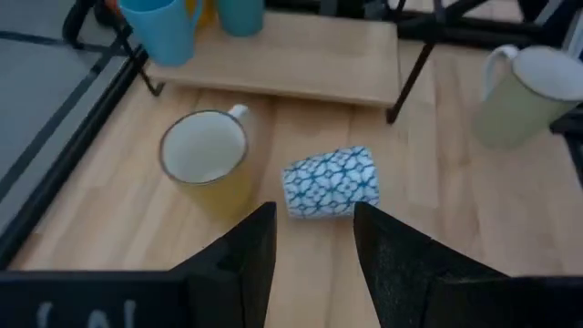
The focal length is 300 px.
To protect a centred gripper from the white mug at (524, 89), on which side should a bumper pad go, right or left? Right
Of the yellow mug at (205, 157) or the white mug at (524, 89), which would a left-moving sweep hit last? The yellow mug
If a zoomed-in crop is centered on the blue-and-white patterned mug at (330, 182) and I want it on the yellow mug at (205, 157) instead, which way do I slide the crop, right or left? Left
